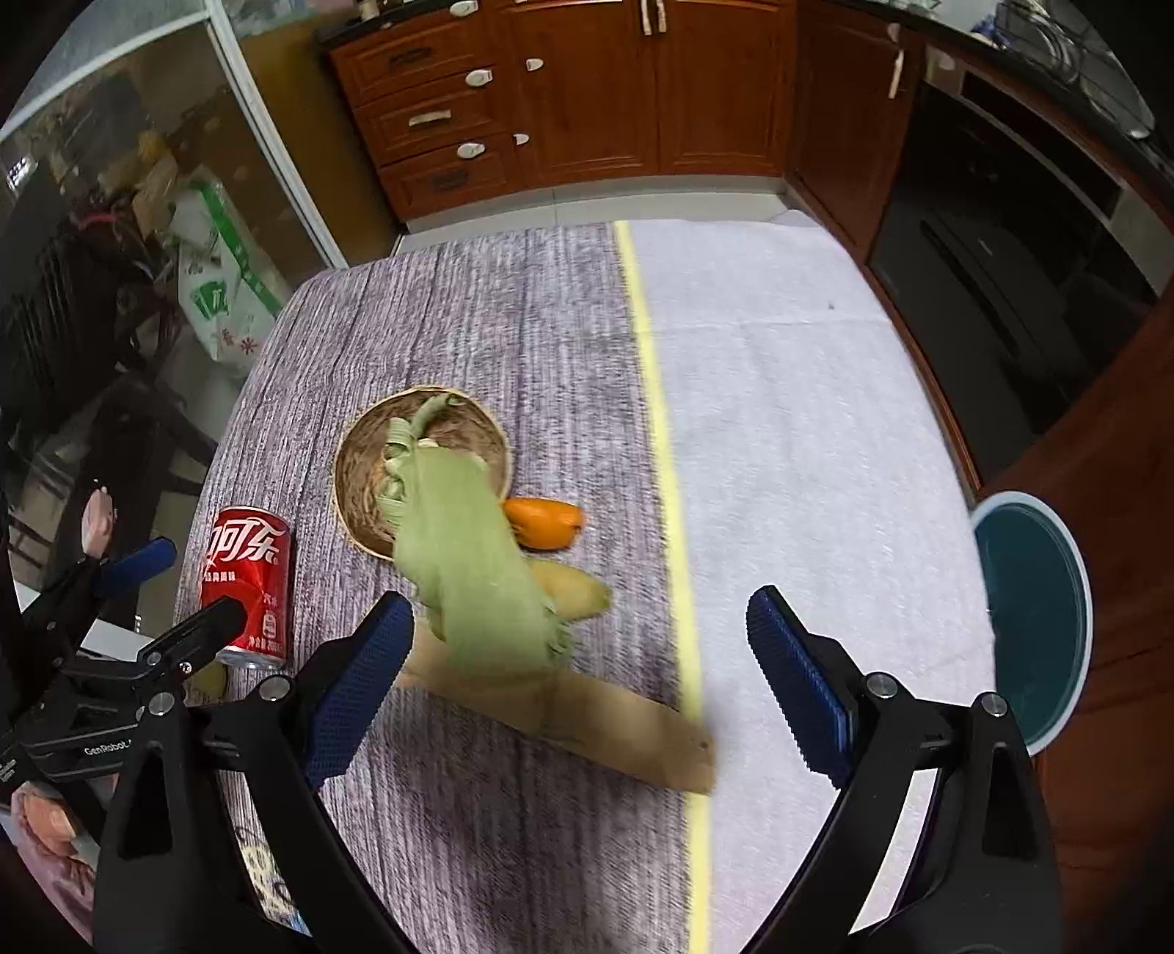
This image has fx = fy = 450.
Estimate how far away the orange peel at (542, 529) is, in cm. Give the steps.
Physical size ≈ 2.8 cm
Edges: (542, 552), (544, 498)
Apparent size = √((544 − 542)² + (552 − 498)²) = 54 px
Distance from the camera = focal length × physical size / apparent size = 450 × 2.8 / 54 = 23.3 cm
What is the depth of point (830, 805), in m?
0.158
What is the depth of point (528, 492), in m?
0.260
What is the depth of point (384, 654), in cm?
9.2
